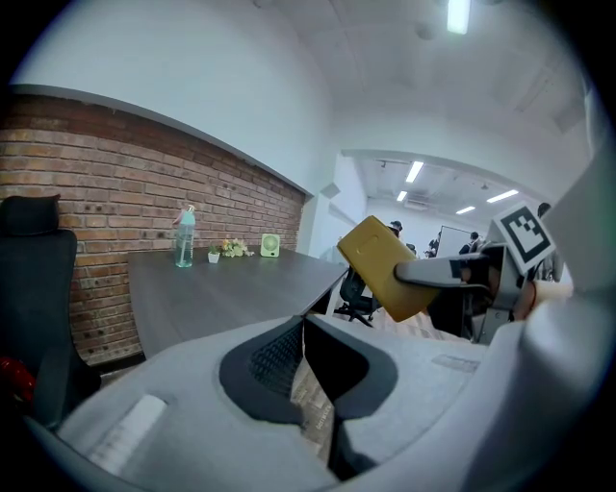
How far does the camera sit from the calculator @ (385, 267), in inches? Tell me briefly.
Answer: In camera coordinates, the calculator @ (385, 267) has a depth of 7.2 in.
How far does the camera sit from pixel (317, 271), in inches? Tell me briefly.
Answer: In camera coordinates, pixel (317, 271) has a depth of 35.6 in.
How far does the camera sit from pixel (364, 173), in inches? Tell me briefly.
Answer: In camera coordinates, pixel (364, 173) has a depth of 170.0 in.
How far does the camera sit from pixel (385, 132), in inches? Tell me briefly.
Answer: In camera coordinates, pixel (385, 132) has a depth of 58.7 in.
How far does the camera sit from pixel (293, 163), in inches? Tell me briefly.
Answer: In camera coordinates, pixel (293, 163) has a depth of 51.4 in.
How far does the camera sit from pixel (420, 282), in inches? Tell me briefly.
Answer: In camera coordinates, pixel (420, 282) has a depth of 5.4 in.
